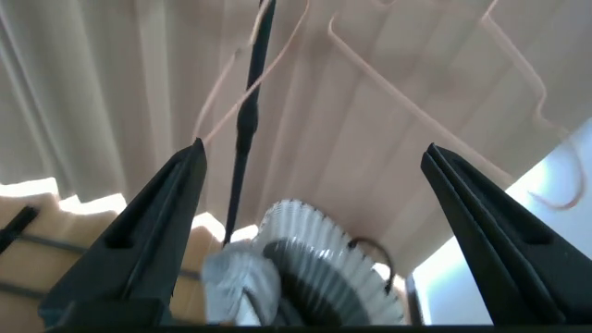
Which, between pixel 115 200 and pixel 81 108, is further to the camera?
pixel 115 200

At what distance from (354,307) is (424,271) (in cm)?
48.8

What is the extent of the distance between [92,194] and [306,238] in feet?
2.594

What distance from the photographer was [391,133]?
34.26 inches

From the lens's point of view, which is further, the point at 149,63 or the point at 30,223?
the point at 30,223

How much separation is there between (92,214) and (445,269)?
126.9 cm

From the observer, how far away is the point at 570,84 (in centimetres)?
70.8

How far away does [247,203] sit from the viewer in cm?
112.7

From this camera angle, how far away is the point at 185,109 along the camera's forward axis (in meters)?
0.828

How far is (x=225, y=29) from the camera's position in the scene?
65.3 centimetres

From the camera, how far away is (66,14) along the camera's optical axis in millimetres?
653

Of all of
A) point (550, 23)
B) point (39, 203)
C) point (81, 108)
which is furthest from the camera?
point (39, 203)

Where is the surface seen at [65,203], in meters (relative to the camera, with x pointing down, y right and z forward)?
(0.127, -0.823, 1.075)

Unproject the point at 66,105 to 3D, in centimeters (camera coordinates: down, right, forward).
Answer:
(-16.4, -60.5, 79.3)

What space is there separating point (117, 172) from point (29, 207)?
327mm

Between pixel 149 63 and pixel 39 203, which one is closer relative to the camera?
pixel 149 63

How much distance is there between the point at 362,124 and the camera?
2.792 ft

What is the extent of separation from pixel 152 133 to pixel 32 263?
0.558 m

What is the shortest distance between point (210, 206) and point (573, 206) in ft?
3.520

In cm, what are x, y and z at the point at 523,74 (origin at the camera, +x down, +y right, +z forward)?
(-22.6, 55.5, 72.6)

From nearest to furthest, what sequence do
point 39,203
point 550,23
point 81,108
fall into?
point 550,23, point 81,108, point 39,203

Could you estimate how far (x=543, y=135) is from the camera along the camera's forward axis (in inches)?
30.94

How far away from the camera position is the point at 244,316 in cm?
57.0
